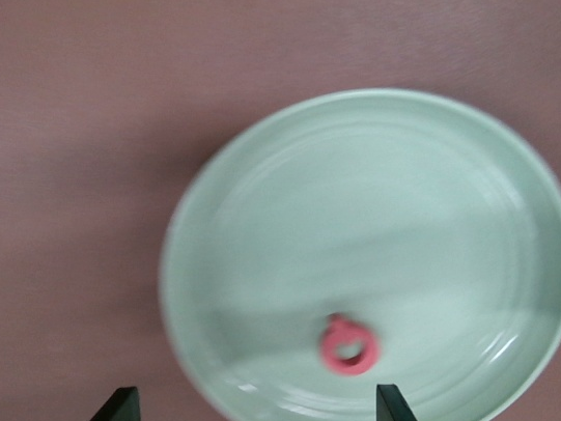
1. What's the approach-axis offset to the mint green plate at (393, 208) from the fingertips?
about 4.5 centimeters
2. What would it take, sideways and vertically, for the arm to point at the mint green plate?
right: 6.6 centimeters, then up: 7.4 centimeters
